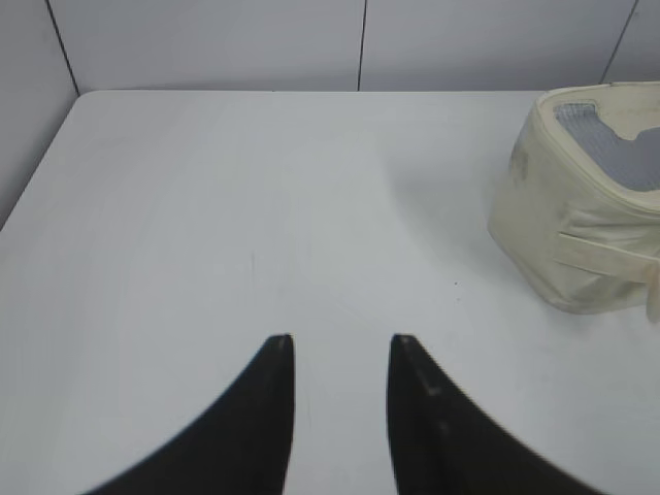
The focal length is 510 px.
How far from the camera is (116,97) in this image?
2.103ft

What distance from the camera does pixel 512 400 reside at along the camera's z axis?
1.245ft

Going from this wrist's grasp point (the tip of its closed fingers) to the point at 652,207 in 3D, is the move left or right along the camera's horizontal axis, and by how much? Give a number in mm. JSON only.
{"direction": "right", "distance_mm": 202}

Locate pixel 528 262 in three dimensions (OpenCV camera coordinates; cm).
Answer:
(17.0, 2.7, 43.8)

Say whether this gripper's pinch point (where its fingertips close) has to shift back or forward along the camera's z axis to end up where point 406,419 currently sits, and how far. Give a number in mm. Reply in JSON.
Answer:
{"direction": "back", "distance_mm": 24}

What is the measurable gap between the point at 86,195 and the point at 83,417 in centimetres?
24.0

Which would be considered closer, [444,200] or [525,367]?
[525,367]

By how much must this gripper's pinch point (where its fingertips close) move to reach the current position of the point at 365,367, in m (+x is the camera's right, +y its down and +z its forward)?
(0.025, 0.070, 0.273)

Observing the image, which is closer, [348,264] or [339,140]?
[348,264]

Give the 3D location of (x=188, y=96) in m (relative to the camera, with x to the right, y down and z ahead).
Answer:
(-0.181, -0.171, 0.649)

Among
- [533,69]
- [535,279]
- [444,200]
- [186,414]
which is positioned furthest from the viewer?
[533,69]

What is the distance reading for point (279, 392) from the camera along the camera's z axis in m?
0.094

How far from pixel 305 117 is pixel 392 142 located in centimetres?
11.4

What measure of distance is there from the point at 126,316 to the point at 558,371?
347 mm

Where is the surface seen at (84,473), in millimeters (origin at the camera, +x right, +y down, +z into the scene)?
(-159, 157, 332)

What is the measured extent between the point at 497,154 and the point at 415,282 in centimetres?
22.5

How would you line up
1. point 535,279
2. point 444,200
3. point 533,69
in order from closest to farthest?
1. point 535,279
2. point 444,200
3. point 533,69

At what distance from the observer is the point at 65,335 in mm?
402

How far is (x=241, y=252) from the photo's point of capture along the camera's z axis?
469 millimetres

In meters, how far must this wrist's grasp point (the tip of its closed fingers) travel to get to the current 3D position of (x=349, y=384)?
0.275

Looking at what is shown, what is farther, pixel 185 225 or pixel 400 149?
pixel 400 149

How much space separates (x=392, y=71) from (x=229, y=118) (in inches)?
8.80

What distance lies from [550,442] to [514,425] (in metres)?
0.025

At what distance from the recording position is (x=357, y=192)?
53.5cm

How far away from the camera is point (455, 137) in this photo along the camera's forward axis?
0.610m

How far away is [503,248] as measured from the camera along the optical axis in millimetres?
478

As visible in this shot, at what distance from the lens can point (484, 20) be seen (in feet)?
2.086
